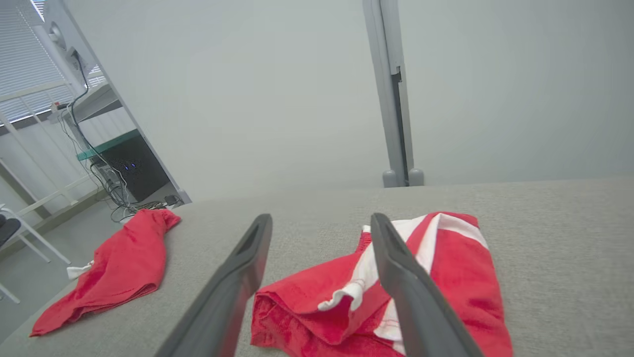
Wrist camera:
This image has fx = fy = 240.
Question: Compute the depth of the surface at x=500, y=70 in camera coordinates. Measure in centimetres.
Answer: ~48.7 cm

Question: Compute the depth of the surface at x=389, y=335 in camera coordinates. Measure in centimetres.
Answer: ~15.0 cm

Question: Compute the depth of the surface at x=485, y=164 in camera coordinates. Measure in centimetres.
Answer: ~60.4 cm

